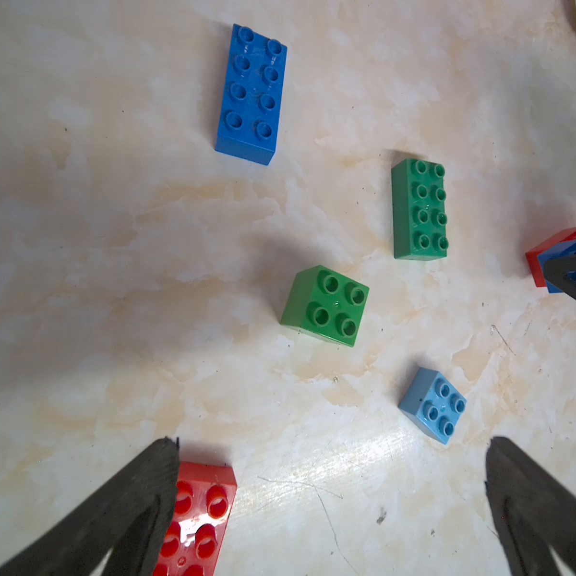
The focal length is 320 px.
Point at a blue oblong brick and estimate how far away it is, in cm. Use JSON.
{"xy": [250, 94], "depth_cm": 17.8}
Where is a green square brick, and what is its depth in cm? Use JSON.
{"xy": [325, 305], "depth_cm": 16.3}
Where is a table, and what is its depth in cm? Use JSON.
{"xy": [12, 250], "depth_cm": 14.4}
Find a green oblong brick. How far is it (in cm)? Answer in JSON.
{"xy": [420, 210], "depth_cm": 21.5}
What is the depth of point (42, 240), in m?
0.149
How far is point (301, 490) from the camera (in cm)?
18.7
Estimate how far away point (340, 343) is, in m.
0.167
